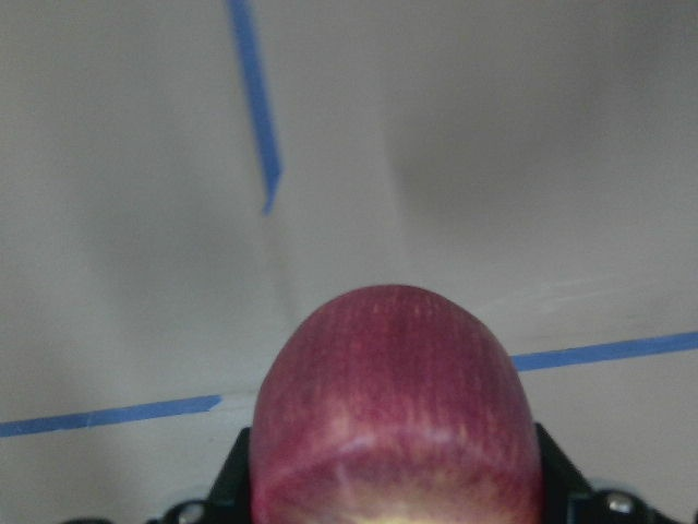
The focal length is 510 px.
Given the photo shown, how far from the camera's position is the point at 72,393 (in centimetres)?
29.0

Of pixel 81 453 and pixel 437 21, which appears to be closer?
pixel 437 21

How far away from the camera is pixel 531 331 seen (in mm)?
255

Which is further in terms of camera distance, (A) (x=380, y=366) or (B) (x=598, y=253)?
(B) (x=598, y=253)

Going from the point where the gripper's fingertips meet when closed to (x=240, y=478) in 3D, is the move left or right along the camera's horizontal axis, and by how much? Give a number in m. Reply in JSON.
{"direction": "left", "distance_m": 0.038}

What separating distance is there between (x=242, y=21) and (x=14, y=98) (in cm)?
11.5

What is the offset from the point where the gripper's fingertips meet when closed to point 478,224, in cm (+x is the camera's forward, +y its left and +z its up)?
(7.9, -4.8, 7.5)

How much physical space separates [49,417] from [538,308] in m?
0.283

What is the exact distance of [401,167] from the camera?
23.2 cm

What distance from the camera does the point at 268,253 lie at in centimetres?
25.2

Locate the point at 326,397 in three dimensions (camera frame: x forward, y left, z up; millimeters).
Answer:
(131, 6, -35)

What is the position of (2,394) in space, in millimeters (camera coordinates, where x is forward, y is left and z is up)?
(294, 203, -77)

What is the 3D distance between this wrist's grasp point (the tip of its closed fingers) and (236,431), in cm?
15.7

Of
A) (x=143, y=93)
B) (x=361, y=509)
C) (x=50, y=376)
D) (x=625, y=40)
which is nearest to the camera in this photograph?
(x=361, y=509)

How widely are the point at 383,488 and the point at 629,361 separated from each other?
0.189 m

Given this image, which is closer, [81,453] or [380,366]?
[380,366]

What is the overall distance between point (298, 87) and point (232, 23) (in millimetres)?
38

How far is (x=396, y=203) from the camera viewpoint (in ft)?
0.781

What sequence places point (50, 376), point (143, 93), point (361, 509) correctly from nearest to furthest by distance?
point (361, 509) < point (143, 93) < point (50, 376)

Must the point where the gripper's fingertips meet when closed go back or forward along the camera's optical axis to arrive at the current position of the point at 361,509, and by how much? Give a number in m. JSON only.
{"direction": "back", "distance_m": 0.034}

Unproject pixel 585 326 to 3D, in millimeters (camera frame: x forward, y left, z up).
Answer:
(252, -116, -32)

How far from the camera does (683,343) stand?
252mm

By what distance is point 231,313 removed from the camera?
0.869 ft

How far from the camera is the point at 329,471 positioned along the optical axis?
0.405ft

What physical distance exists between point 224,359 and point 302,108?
5.47 inches

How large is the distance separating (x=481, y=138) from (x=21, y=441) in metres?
0.316

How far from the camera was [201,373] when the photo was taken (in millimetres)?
279
